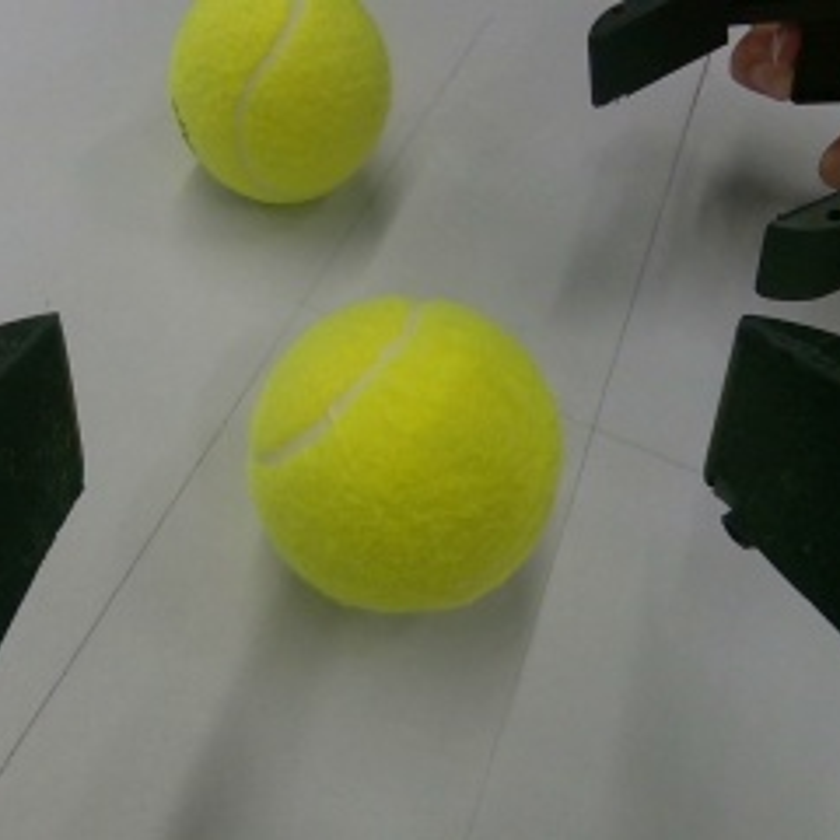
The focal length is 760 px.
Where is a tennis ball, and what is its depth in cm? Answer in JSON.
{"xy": [404, 435], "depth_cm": 13.5}
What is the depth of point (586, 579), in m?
0.190
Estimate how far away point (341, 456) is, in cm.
13.7
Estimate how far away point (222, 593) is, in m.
0.178
